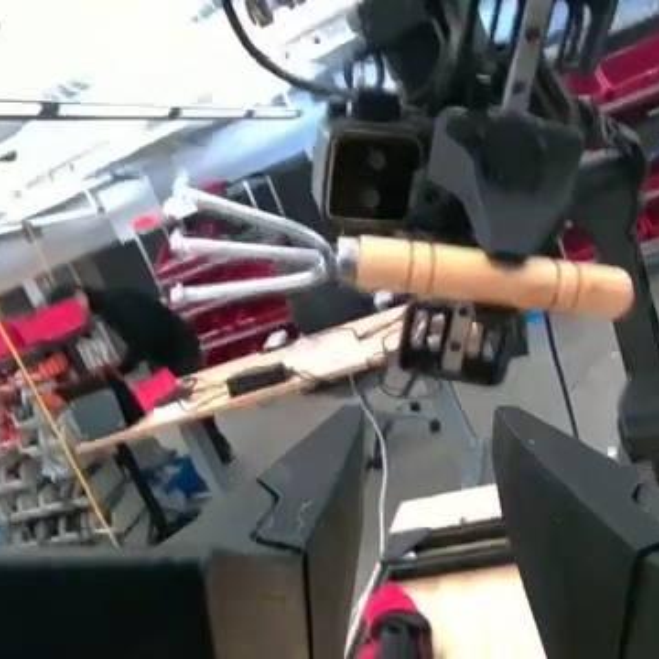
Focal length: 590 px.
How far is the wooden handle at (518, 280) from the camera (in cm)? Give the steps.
Physical span ≈ 9.6 cm
Edges: (339, 259), (631, 294)
Apparent span = √((631 - 339)² + (294 - 259)²) = 294 px
Depth = focal length × physical span / apparent span = 590 × 9.6 / 294 = 19.3 cm
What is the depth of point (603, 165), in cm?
57.5
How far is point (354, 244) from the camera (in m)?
0.18
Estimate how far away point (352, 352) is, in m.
2.28
